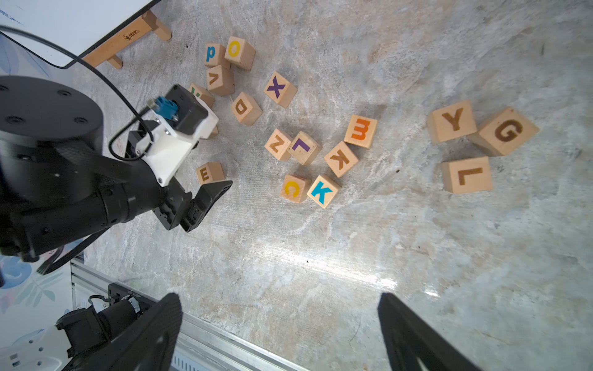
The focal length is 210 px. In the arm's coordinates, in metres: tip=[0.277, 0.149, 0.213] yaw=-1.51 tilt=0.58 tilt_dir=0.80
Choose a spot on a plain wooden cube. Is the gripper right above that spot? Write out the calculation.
Plain wooden cube: at (449, 121)
Going straight down, the gripper lands at: (345, 219)
Offset right in the image ≈ 0.102 m
Offset up in the image ≈ 0.104 m
Image right, in the arm's axes = (cos(yaw), sin(yaw)) = (cos(-1.51), sin(-1.51)) = (0.061, -0.998)
Image up, in the arm's axes = (-sin(yaw), cos(yaw)) = (0.998, 0.061)
Move = offset right × image right + offset up × image up = 0.102 × (0.061, -0.998) + 0.104 × (0.998, 0.061) = (0.110, -0.095) m
Goal = tip + move = (0.277, 0.149) + (0.110, -0.095) = (0.387, 0.054) m
Distance to move = √(0.110² + (-0.095)²) = 0.145 m
Lined up (within 0.02 m)? 0.145 ≥ 0.02, so no
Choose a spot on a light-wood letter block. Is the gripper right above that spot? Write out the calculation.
Light-wood letter block: at (324, 189)
Going straight down, the gripper lands at: (345, 219)
Offset right in the image ≈ -0.022 m
Offset up in the image ≈ 0.037 m
Image right, in the arm's axes = (cos(yaw), sin(yaw)) = (cos(-1.51), sin(-1.51)) = (0.061, -0.998)
Image up, in the arm's axes = (-sin(yaw), cos(yaw)) = (0.998, 0.061)
Move = offset right × image right + offset up × image up = -0.022 × (0.061, -0.998) + 0.037 × (0.998, 0.061) = (0.036, 0.024) m
Goal = tip + move = (0.277, 0.149) + (0.036, 0.024) = (0.313, 0.173) m
Distance to move = √(0.036² + 0.024²) = 0.043 m
Lined up (within 0.02 m)? 0.043 ≥ 0.02, so no
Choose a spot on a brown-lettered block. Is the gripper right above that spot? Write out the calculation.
Brown-lettered block: at (509, 129)
Going straight down, the gripper lands at: (345, 219)
Offset right in the image ≈ 0.145 m
Offset up in the image ≈ 0.093 m
Image right, in the arm's axes = (cos(yaw), sin(yaw)) = (cos(-1.51), sin(-1.51)) = (0.061, -0.998)
Image up, in the arm's axes = (-sin(yaw), cos(yaw)) = (0.998, 0.061)
Move = offset right × image right + offset up × image up = 0.145 × (0.061, -0.998) + 0.093 × (0.998, 0.061) = (0.102, -0.139) m
Goal = tip + move = (0.277, 0.149) + (0.102, -0.139) = (0.379, 0.010) m
Distance to move = √(0.102² + (-0.139)²) = 0.172 m
Lined up (within 0.02 m)? 0.172 ≥ 0.02, so no
